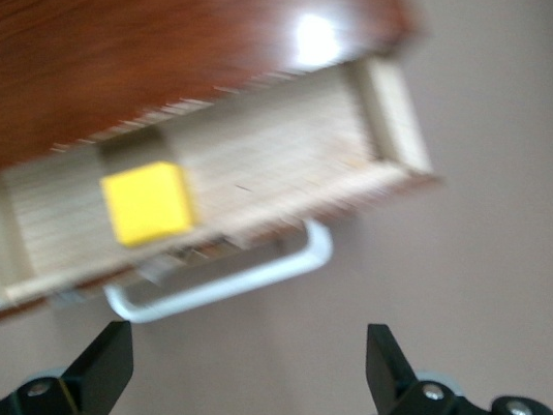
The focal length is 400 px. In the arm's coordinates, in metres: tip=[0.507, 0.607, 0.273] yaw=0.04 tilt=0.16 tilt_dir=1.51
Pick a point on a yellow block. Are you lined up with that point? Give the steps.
Yellow block: pixel (148, 203)
Spot straight below the gripper: (261, 270)
Gap right in the image ≈ -0.077 m
Gap up in the image ≈ 0.054 m
Image right, in the arm's axes = (cos(yaw), sin(yaw)) = (cos(0.04), sin(0.04)) = (0.999, 0.040)
Image up, in the arm's axes = (-sin(yaw), cos(yaw)) = (-0.040, 0.999)
Move = gap right · image right + gap up · image up = -0.077 · (0.999, 0.040) + 0.054 · (-0.040, 0.999) = (-0.079, 0.051) m
Goal = tip + move = (0.507, 0.607) + (-0.079, 0.051) = (0.428, 0.658) m
Distance to move = √((-0.079)² + 0.051²) = 0.094 m
Lined up (within 0.02 m)? 0.094 ≥ 0.02, so no
